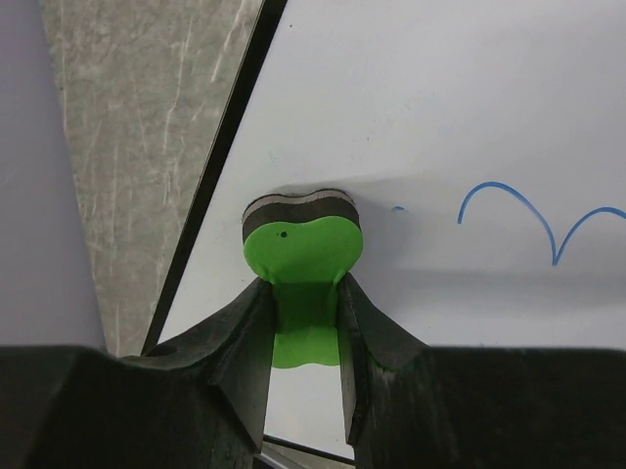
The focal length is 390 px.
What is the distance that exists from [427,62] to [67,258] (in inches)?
23.63

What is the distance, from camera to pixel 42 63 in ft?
1.648

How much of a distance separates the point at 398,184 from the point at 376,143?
17 mm

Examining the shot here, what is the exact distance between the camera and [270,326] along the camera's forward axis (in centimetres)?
12.5

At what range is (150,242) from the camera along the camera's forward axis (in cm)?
44.8

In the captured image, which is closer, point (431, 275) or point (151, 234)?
point (431, 275)

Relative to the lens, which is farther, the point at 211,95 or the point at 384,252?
the point at 211,95

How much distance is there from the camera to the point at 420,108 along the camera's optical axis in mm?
125

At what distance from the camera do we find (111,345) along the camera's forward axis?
58.3 centimetres

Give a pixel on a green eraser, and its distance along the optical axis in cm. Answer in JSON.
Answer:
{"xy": [301, 235], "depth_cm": 11.4}

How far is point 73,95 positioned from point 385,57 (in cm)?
50.0

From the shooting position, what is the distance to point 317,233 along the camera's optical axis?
114 millimetres

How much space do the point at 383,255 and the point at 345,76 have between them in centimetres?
6.6

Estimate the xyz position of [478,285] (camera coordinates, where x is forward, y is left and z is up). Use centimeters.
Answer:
(15.5, -6.4, -2.2)

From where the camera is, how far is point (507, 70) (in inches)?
4.62

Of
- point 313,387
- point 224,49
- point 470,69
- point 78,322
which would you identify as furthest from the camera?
point 78,322

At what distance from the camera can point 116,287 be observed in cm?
52.6

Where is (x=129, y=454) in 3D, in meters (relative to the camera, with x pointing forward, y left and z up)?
(0.042, 0.021, -0.025)
